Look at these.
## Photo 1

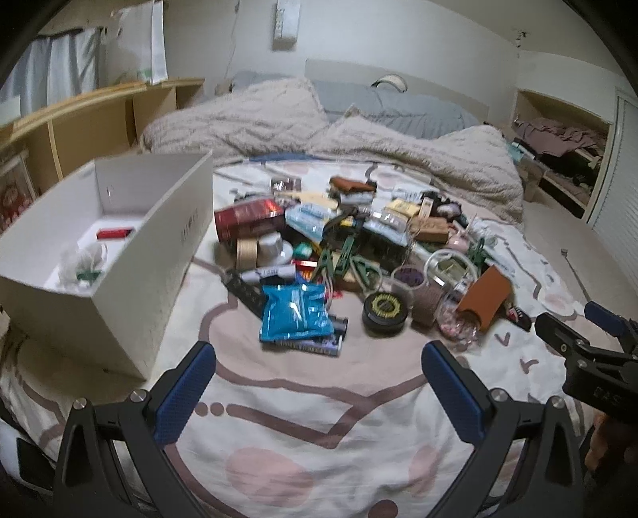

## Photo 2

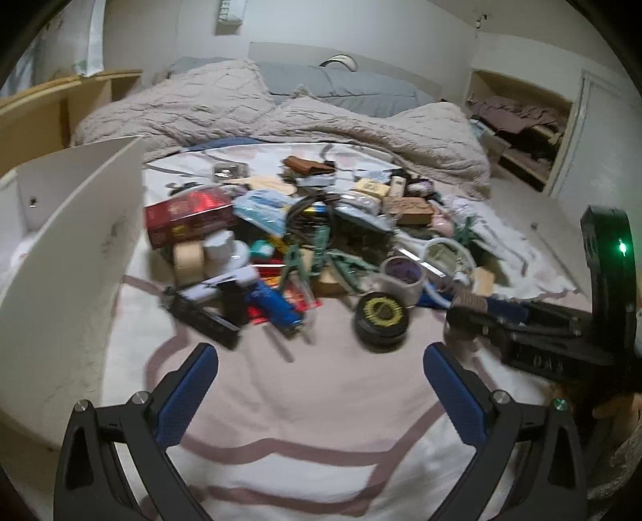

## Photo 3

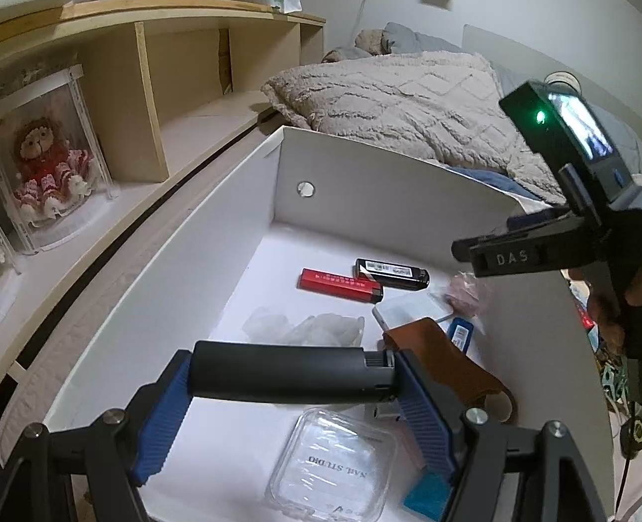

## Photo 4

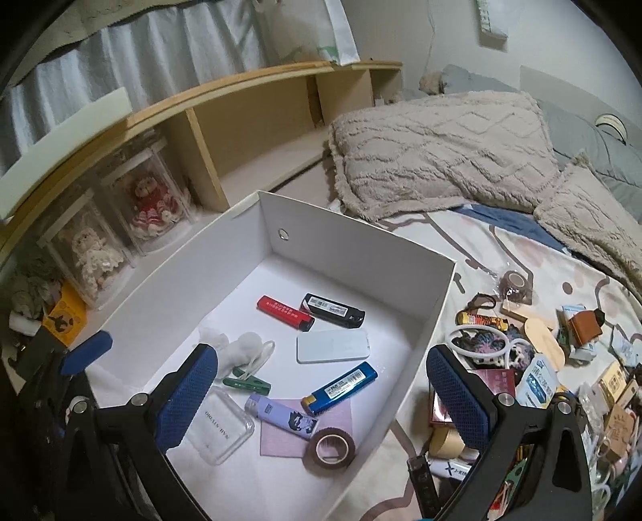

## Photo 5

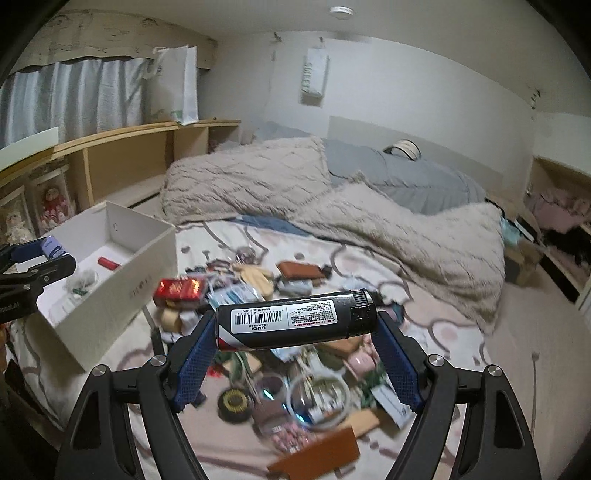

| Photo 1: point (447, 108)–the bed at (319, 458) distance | 127.6 cm |
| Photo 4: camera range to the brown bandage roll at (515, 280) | 28.9 cm |
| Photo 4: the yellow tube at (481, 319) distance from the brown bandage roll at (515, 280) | 9.3 cm |
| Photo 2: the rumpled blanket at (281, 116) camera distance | 57.1 cm |
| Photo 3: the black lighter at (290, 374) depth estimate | 10.1 cm |
